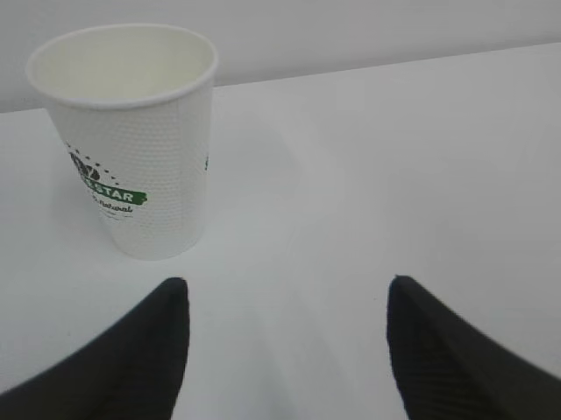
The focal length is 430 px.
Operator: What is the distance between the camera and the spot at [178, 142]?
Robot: 20.6 cm
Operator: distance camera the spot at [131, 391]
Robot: 7.8 cm
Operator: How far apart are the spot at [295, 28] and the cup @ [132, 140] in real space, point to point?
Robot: 30.6 cm
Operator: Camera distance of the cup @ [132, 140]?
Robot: 19.3 cm
